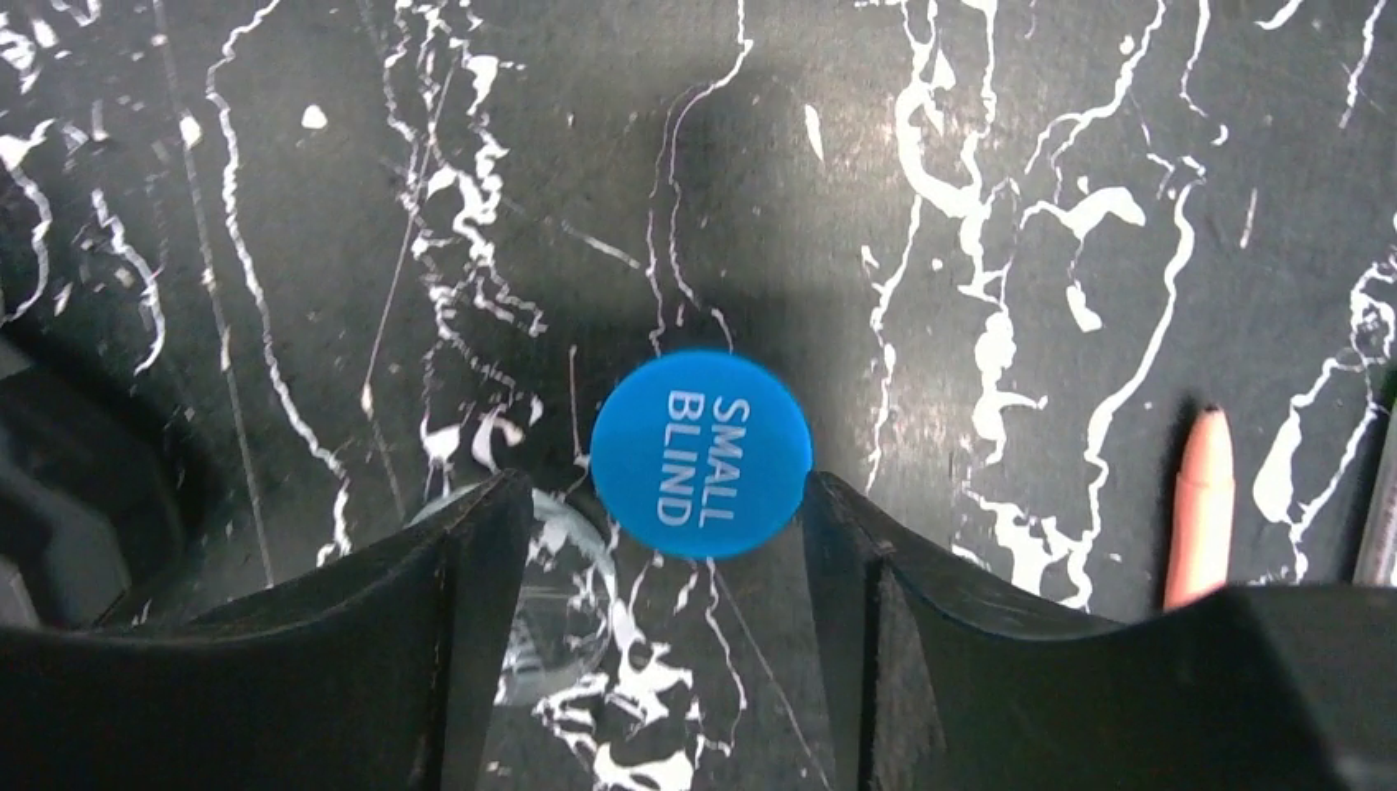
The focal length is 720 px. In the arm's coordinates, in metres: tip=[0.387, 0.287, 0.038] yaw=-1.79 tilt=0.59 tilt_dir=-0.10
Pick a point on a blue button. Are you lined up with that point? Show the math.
Blue button: at (700, 435)
Going straight down, the gripper lands at: (667, 466)
Offset right in the picture ~ 0.007 m
Offset up in the picture ~ 0.008 m
Picture right, in the arm's axes = (cos(yaw), sin(yaw)) = (cos(-1.79), sin(-1.79)) = (-0.217, -0.976)
Picture up, in the arm's axes = (-sin(yaw), cos(yaw)) = (0.976, -0.217)
Move = offset right * picture right + offset up * picture up = 0.007 * (-0.217, -0.976) + 0.008 * (0.976, -0.217) = (0.006, -0.009) m
New position = tip + move = (0.387, 0.287) + (0.006, -0.009) = (0.393, 0.278) m
Length of the move = sqrt(0.006**2 + (-0.009)**2) = 0.011 m
Lined up (within 0.02 m)? 0.011 < 0.02, so yes
